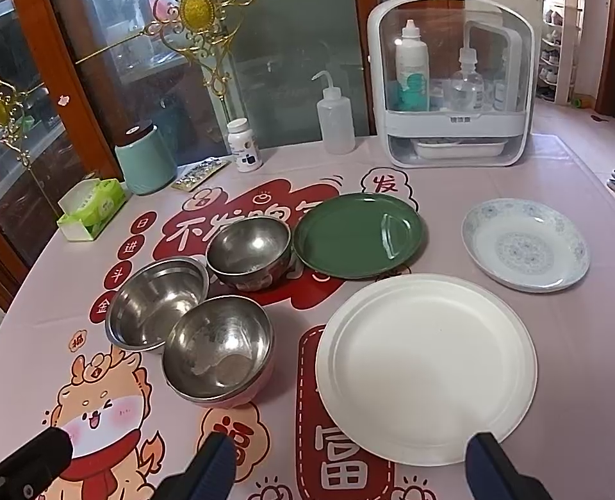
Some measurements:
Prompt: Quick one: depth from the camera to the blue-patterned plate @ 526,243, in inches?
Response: It's 18.7 inches away.

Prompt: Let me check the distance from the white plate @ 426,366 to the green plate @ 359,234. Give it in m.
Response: I'd say 0.224 metres.

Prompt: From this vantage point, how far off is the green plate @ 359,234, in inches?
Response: I'd say 21.5 inches.

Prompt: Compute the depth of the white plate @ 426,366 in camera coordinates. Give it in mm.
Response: It's about 379 millimetres away.

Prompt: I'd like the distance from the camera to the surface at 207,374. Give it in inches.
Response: That's 15.2 inches.

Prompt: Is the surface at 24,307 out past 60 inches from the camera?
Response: no

